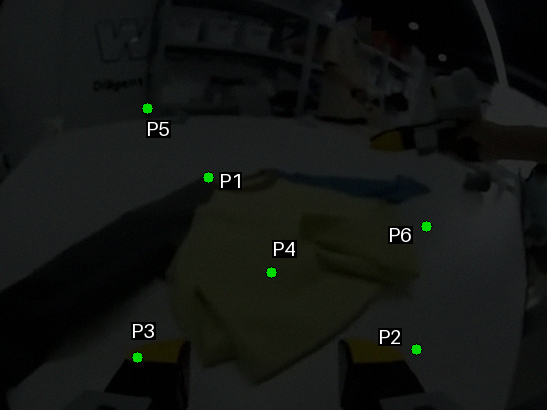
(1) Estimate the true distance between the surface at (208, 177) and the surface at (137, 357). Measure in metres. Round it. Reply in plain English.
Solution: Straight-line distance, the surface at (208, 177) to the surface at (137, 357): 0.36 m.
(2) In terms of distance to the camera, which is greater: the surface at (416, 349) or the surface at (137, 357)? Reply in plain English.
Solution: Depth comparison of the surface at (416, 349) and the surface at (137, 357): the farther is the surface at (416, 349).
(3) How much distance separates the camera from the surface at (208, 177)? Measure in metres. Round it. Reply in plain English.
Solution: Looking through the camera, the surface at (208, 177) is about 0.41 m away.
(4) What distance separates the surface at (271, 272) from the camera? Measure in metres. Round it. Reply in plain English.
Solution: From the viewpoint of this photo, the surface at (271, 272) is 0.22 m away.
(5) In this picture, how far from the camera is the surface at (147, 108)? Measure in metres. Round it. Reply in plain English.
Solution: The photo places the surface at (147, 108) at a depth of 2.24 m.
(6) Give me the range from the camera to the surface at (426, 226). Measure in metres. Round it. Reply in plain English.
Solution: Along the camera's viewing axis, the surface at (426, 226) is 0.38 m out.
